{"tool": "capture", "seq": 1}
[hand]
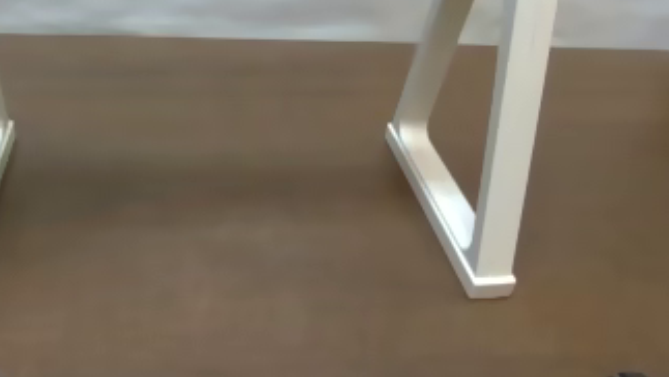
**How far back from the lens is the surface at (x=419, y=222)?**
43.3 cm.

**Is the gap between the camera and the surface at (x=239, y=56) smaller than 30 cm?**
No.

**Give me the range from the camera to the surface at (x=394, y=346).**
34.4 cm.

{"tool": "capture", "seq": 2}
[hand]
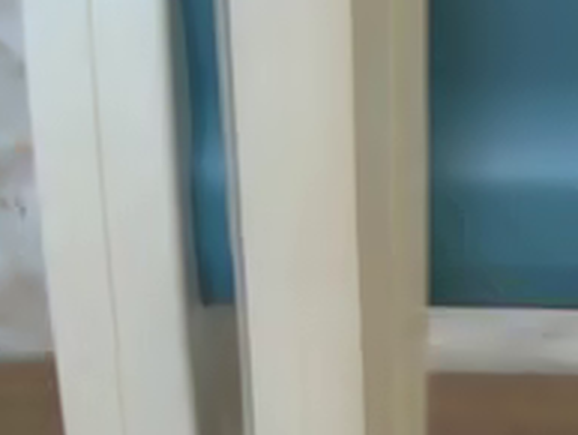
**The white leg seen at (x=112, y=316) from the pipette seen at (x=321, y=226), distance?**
4.2 cm.

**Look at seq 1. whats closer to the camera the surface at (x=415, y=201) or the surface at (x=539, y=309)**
The surface at (x=539, y=309).

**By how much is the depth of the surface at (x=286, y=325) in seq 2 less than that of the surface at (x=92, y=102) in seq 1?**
37.6 cm.

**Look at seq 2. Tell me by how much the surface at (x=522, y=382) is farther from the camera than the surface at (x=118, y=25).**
33.2 cm.

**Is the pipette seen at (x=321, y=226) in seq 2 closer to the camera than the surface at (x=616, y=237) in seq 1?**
Yes.

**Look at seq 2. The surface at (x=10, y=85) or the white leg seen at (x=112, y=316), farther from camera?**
The surface at (x=10, y=85).

